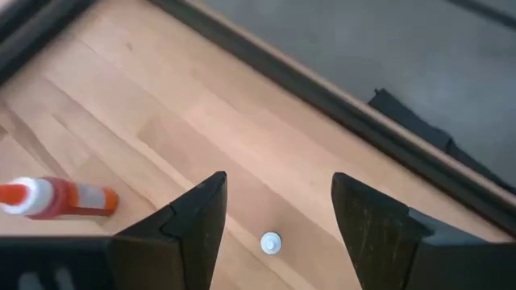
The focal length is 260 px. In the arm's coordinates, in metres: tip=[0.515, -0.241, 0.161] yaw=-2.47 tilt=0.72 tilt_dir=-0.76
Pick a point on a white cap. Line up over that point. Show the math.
White cap: pixel (271, 240)
Where the gripper would land: (289, 218)
Gap right in the picture ≈ -0.017 m
Gap up in the picture ≈ -0.020 m
Picture right, in the arm's axes = (cos(yaw), sin(yaw)) = (cos(-2.47), sin(-2.47)) = (-0.783, -0.622)
Picture up, in the arm's axes = (-sin(yaw), cos(yaw)) = (0.622, -0.783)
Move = gap right × picture right + gap up × picture up = -0.017 × (-0.783, -0.622) + (-0.020) × (0.622, -0.783) = (0.001, 0.026) m
New position = tip + move = (0.515, -0.241) + (0.001, 0.026) = (0.516, -0.215) m
Distance to move = √(0.001² + 0.026²) = 0.026 m
Already lined up (within 0.02 m)? 0.026 ≥ 0.02, so no
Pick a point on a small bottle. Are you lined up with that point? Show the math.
Small bottle: pixel (42, 198)
Where the gripper would land: (289, 218)
Gap right in the picture ≈ -0.182 m
Gap up in the picture ≈ 0.008 m
Picture right, in the arm's axes = (cos(yaw), sin(yaw)) = (cos(-2.47), sin(-2.47)) = (-0.783, -0.622)
Picture up, in the arm's axes = (-sin(yaw), cos(yaw)) = (0.622, -0.783)
Move = gap right × picture right + gap up × picture up = -0.182 × (-0.783, -0.622) + 0.008 × (0.622, -0.783) = (0.147, 0.107) m
New position = tip + move = (0.515, -0.241) + (0.147, 0.107) = (0.662, -0.134) m
Distance to move = √(0.147² + 0.107²) = 0.182 m
Lined up (within 0.02 m)? 0.182 ≥ 0.02, so no
